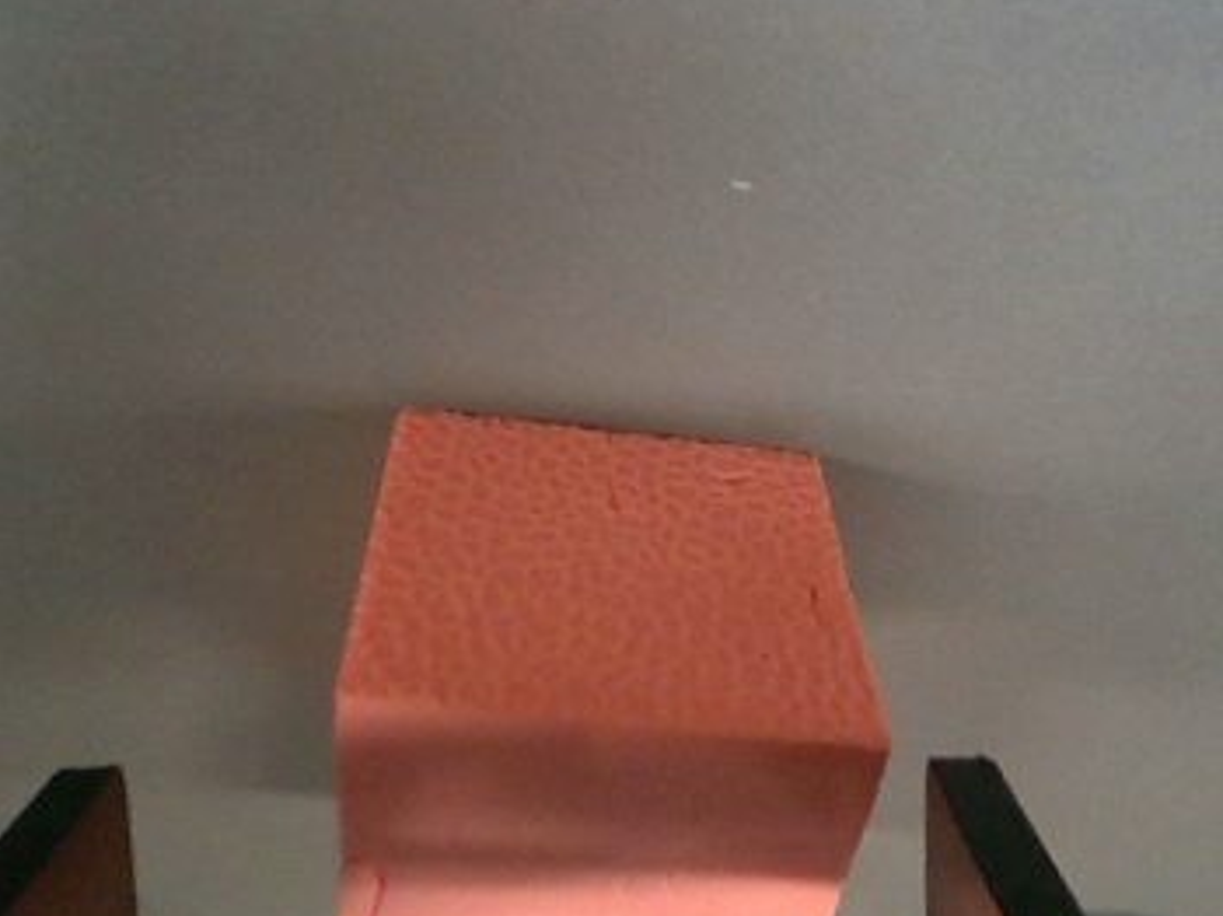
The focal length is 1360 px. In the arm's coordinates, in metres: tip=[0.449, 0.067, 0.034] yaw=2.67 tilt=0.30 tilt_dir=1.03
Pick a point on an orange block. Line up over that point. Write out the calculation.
Orange block: at (616, 735)
Spot straight below the gripper: (531, 788)
Offset right in the image ≈ 0.011 m
Offset up in the image ≈ 0.025 m
Image right, in the arm's axes = (cos(yaw), sin(yaw)) = (cos(2.67), sin(2.67)) = (-0.891, 0.454)
Image up, in the arm's axes = (-sin(yaw), cos(yaw)) = (-0.454, -0.891)
Move = offset right × image right + offset up × image up = 0.011 × (-0.891, 0.454) + 0.025 × (-0.454, -0.891) = (-0.021, -0.017) m
Goal = tip + move = (0.449, 0.067) + (-0.021, -0.017) = (0.428, 0.050) m
Distance to move = √((-0.021)² + (-0.017)²) = 0.027 m
Lined up to begin with (within 0.02 m)? 0.027 ≥ 0.02, so no
